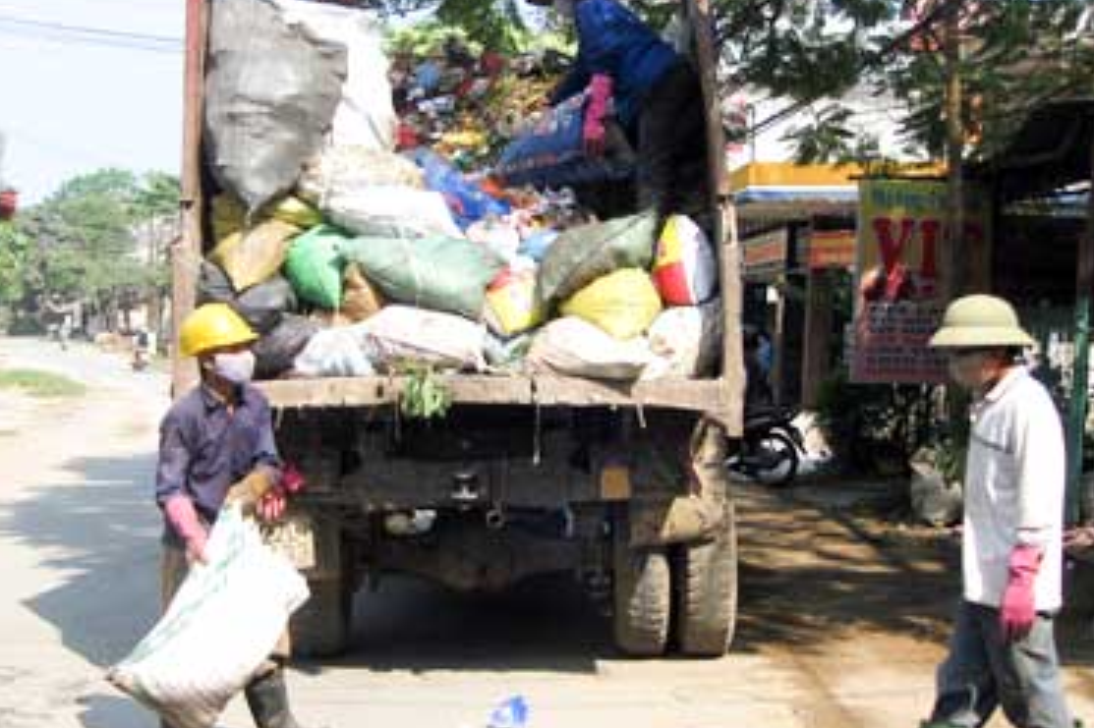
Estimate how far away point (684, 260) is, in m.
6.199
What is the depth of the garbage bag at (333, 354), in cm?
595.7
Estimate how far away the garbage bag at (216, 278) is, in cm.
634.6
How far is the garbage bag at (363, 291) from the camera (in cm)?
625.8
